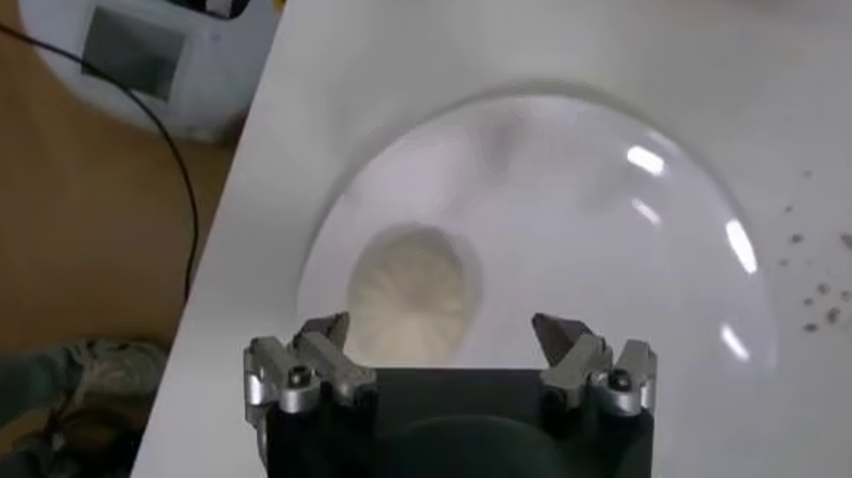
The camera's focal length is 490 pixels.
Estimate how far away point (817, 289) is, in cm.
35.0
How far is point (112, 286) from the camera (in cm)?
105.1
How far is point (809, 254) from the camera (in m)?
0.352
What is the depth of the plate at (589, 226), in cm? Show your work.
Real size ≈ 30.6 cm
Edges: (362, 169), (776, 353)
Size in pixels = √((776 - 362)² + (353 - 169)²) = 453 px
Depth = focal length · real size / size in pixels = 490 · 30.6 / 453 = 33.1 cm
